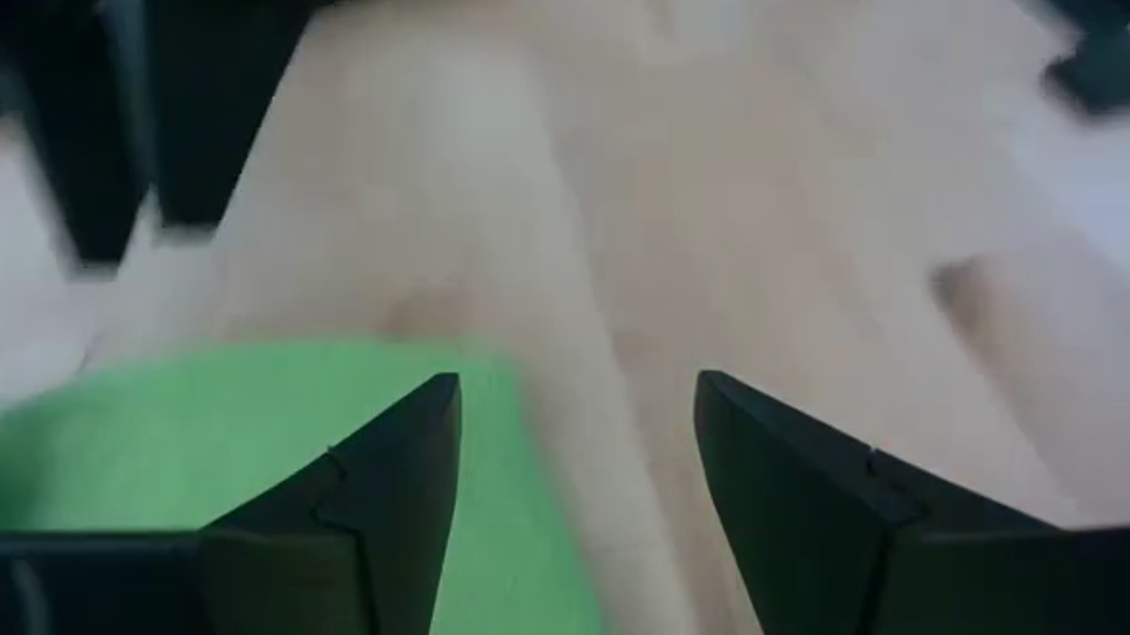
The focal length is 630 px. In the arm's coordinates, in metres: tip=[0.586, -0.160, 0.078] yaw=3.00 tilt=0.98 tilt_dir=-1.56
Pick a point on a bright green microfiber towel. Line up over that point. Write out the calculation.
Bright green microfiber towel: pixel (153, 444)
Where the gripper would land: (620, 512)
Gap right in the picture ≈ -0.154 m
Gap up in the picture ≈ 0.031 m
Picture right, in the arm's axes = (cos(yaw), sin(yaw)) = (cos(3.00), sin(3.00)) = (-0.990, 0.141)
Picture up, in the arm's axes = (-sin(yaw), cos(yaw)) = (-0.141, -0.990)
Move = gap right * picture right + gap up * picture up = -0.154 * (-0.990, 0.141) + 0.031 * (-0.141, -0.990) = (0.148, -0.052) m
New position = tip + move = (0.586, -0.160) + (0.148, -0.052) = (0.734, -0.212) m
Distance to move = sqrt(0.148^2 + (-0.052)^2) = 0.157 m
Lined up already (within 0.02 m)? 0.157 >= 0.02, so no
